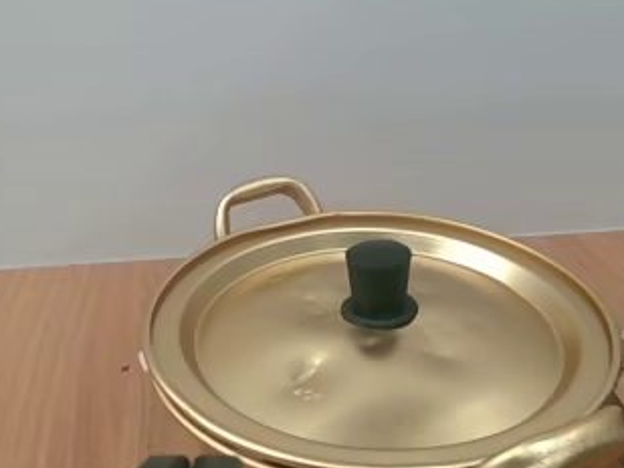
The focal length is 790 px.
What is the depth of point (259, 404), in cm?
25.7
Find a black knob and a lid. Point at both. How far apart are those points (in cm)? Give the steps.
Black knob: at (380, 305), depth ≈ 27.8 cm
Lid: at (346, 345), depth ≈ 27.3 cm
Gap in the image plane ≈ 1.9 cm
Depth gap = 27.8 - 27.3 = 0.5 cm
Total distance = √(gap in the image plane² + depth gap²) = √(1.9² + 0.5²) = 2.0 cm
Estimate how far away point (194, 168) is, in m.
0.470
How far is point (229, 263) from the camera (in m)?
0.331
